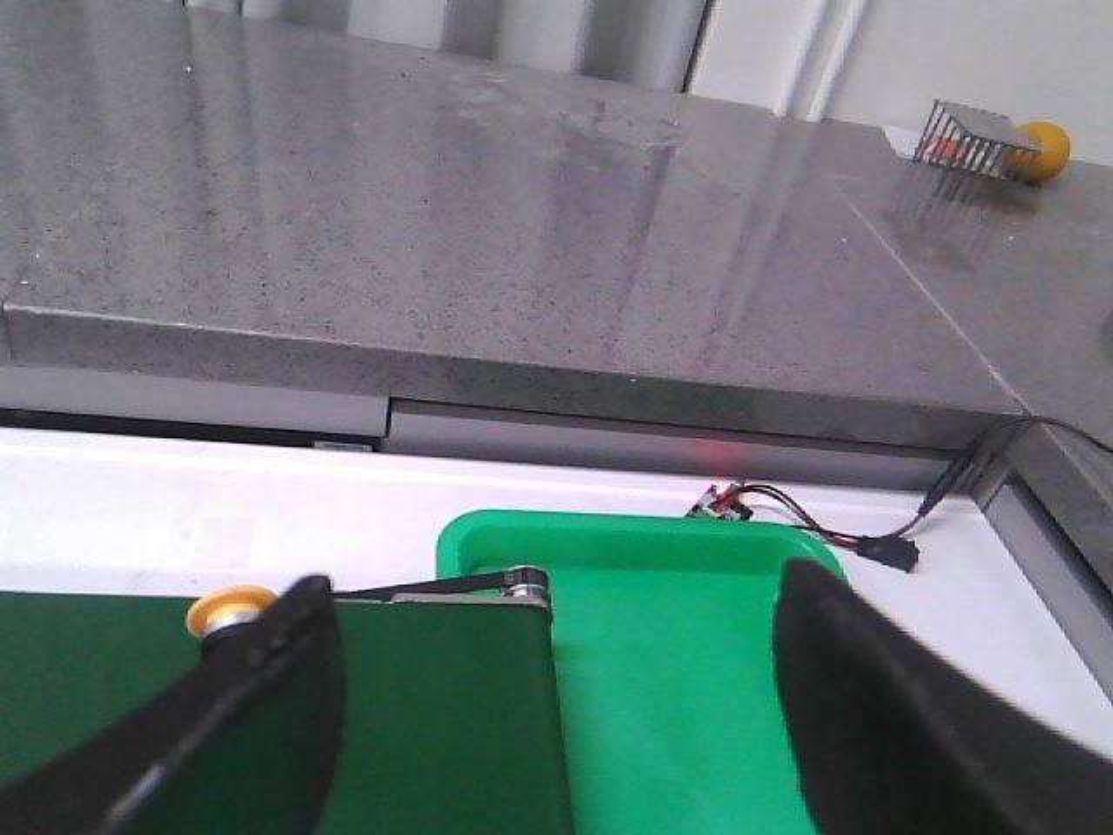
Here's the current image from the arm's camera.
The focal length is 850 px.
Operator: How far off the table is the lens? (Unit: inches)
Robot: 16 inches
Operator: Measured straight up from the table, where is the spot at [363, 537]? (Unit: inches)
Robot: 0 inches
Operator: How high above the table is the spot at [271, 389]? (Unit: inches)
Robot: 2 inches
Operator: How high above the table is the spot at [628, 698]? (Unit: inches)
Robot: 0 inches
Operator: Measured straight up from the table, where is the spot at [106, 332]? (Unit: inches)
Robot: 3 inches
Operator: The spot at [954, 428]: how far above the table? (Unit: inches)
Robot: 3 inches
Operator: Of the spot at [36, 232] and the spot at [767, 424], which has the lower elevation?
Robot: The spot at [767, 424]
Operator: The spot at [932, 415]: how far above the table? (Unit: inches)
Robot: 3 inches
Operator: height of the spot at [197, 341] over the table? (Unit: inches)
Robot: 3 inches
